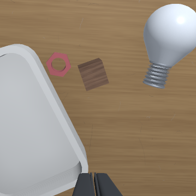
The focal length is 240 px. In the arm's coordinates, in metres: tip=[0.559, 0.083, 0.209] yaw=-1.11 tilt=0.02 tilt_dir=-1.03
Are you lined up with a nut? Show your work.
Nut: at (54, 71)
Spot straight below the gripper: (76, 85)
Gap right in the image ≈ -0.026 m
Gap up in the image ≈ 0.020 m
Image right, in the arm's axes = (cos(yaw), sin(yaw)) = (cos(-1.11), sin(-1.11)) = (0.445, -0.896)
Image up, in the arm's axes = (-sin(yaw), cos(yaw)) = (0.896, 0.445)
Move = gap right × image right + gap up × image up = -0.026 × (0.445, -0.896) + 0.020 × (0.896, 0.445) = (0.006, 0.032) m
Target = tip + move = (0.559, 0.083) + (0.006, 0.032) = (0.565, 0.115) m
Length of the move = √(0.006² + 0.032²) = 0.033 m
Lined up (within 0.02 m)? 0.033 ≥ 0.02, so no
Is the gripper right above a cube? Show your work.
Cube: at (93, 74)
Spot straight below the gripper: (76, 85)
Gap right in the image ≈ 0.018 m
Gap up in the image ≈ 0.019 m
Image right, in the arm's axes = (cos(yaw), sin(yaw)) = (cos(-1.11), sin(-1.11)) = (0.445, -0.896)
Image up, in the arm's axes = (-sin(yaw), cos(yaw)) = (0.896, 0.445)
Move = gap right × image right + gap up × image up = 0.018 × (0.445, -0.896) + 0.019 × (0.896, 0.445) = (0.025, -0.008) m
Target = tip + move = (0.559, 0.083) + (0.025, -0.008) = (0.584, 0.075) m
Length of the move = √(0.025² + (-0.008)²) = 0.026 m
Lined up (within 0.02 m)? 0.026 ≥ 0.02, so no
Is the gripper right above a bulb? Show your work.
Bulb: at (169, 40)
Spot straight below the gripper: (76, 85)
Gap right in the image ≈ 0.089 m
Gap up in the image ≈ 0.057 m
Image right, in the arm's axes = (cos(yaw), sin(yaw)) = (cos(-1.11), sin(-1.11)) = (0.445, -0.896)
Image up, in the arm's axes = (-sin(yaw), cos(yaw)) = (0.896, 0.445)
Move = gap right × image right + gap up × image up = 0.089 × (0.445, -0.896) + 0.057 × (0.896, 0.445) = (0.091, -0.054) m
Target = tip + move = (0.559, 0.083) + (0.091, -0.054) = (0.650, 0.029) m
Length of the move = √(0.091² + (-0.054)²) = 0.106 m
Lined up (within 0.02 m)? 0.106 ≥ 0.02, so no
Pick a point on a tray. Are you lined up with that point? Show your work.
Tray: at (5, 129)
Spot straight below the gripper: (76, 85)
Gap right in the image ≈ -0.091 m
Gap up in the image ≈ -0.058 m
Image right, in the arm's axes = (cos(yaw), sin(yaw)) = (cos(-1.11), sin(-1.11)) = (0.445, -0.896)
Image up, in the arm's axes = (-sin(yaw), cos(yaw)) = (0.896, 0.445)
Move = gap right × image right + gap up × image up = -0.091 × (0.445, -0.896) + (-0.058) × (0.896, 0.445) = (-0.092, 0.056) m
Target = tip + move = (0.559, 0.083) + (-0.092, 0.056) = (0.467, 0.139) m
Length of the move = √((-0.092)² + 0.056²) = 0.108 m
Lined up (within 0.02 m)? 0.108 ≥ 0.02, so no
